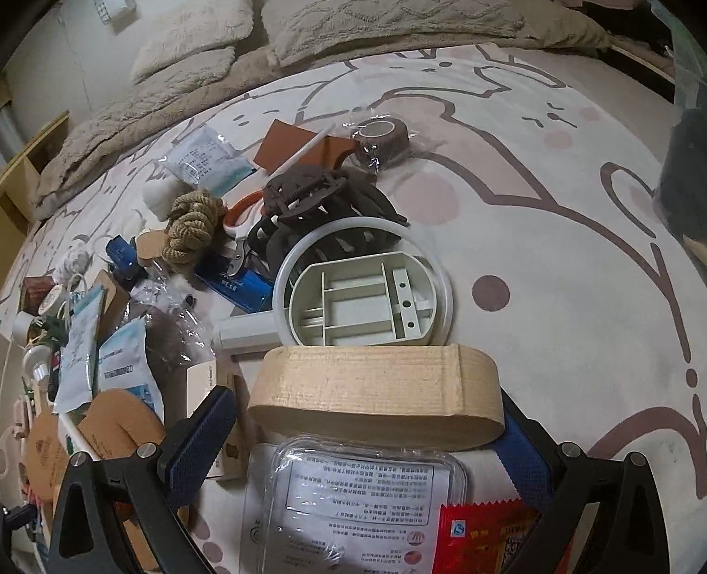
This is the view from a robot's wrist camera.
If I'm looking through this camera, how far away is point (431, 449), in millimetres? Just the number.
89
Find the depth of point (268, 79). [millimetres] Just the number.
500
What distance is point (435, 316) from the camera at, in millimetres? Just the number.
112
